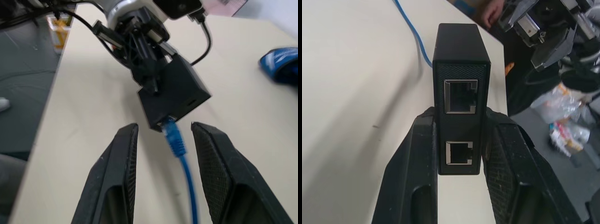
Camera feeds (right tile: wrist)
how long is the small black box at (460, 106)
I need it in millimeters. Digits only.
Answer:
69
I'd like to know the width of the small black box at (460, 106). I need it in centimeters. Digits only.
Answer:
2
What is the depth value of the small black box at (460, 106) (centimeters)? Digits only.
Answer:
8
